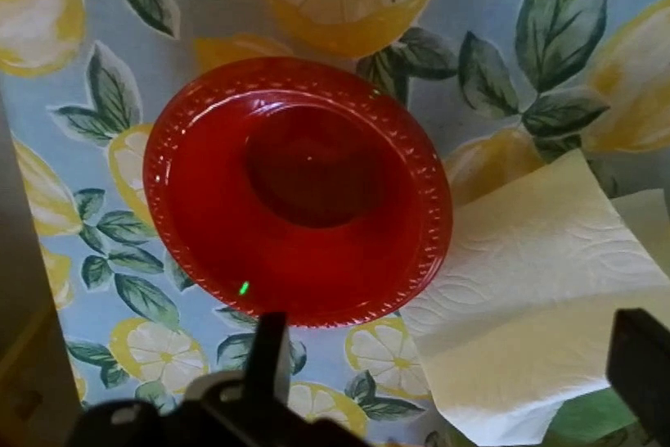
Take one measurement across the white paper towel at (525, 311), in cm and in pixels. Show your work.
True size ≈ 13.5 cm
Opposite edges: (420, 363), (662, 246)
Apparent size = √((662 − 420)² + (363 − 246)²) = 269 px
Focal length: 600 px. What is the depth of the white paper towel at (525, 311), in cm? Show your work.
Depth = focal length × true size ÷ apparent size = 600 × 13.5 ÷ 269 = 30.1 cm
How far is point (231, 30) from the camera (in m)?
0.28
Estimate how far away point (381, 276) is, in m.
0.30
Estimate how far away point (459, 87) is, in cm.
27.8
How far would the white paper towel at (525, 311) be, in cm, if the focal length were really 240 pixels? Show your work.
Depth = focal length × true size ÷ apparent size = 240 × 13.5 ÷ 269 = 12.0 cm
